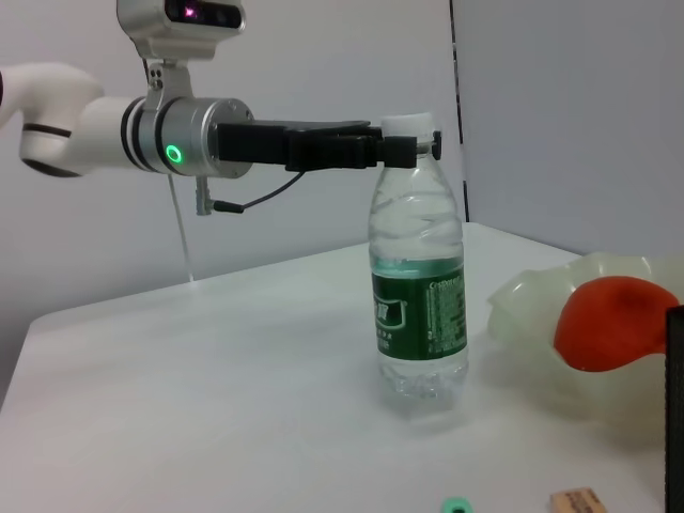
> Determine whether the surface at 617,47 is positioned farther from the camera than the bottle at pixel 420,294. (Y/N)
Y
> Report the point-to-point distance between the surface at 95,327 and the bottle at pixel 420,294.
17.6 inches
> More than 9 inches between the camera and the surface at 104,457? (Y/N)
Y
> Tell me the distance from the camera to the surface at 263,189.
33.8 inches
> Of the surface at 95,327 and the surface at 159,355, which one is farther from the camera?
the surface at 95,327
